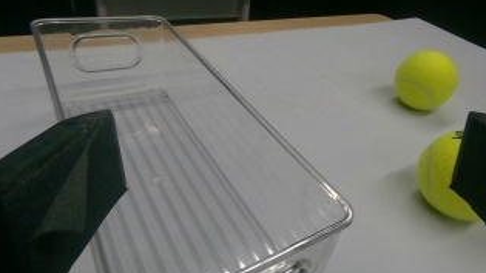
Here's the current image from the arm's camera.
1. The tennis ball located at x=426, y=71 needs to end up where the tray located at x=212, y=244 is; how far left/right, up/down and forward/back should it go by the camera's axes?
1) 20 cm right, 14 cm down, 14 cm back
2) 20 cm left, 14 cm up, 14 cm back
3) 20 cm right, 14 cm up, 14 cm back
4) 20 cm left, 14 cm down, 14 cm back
4
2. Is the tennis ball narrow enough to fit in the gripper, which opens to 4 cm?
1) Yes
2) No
2
